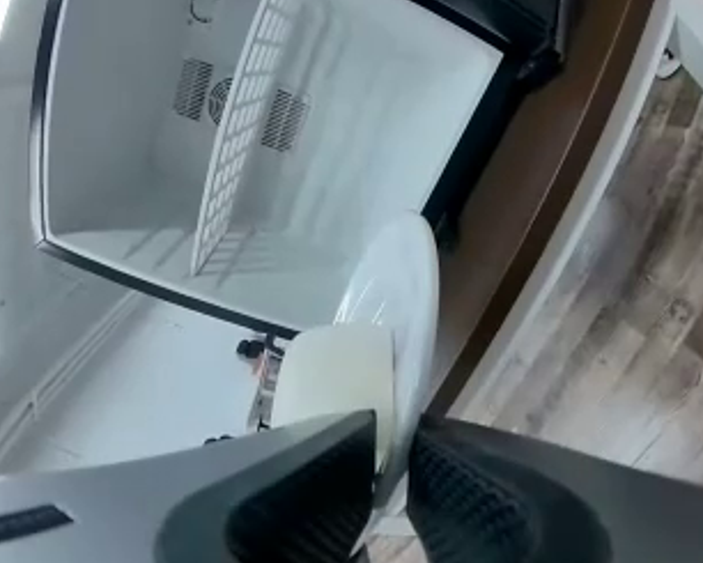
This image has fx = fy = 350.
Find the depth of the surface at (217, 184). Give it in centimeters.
roughly 39.3 cm
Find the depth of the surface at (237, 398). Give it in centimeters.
roughly 477.8 cm
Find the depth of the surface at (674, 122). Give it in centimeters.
roughly 75.1 cm
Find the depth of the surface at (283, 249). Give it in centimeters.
roughly 56.0 cm
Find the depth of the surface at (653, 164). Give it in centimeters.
roughly 81.8 cm
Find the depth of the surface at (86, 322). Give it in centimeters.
roughly 438.2 cm
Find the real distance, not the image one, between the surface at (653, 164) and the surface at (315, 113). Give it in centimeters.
roughly 107.1 cm
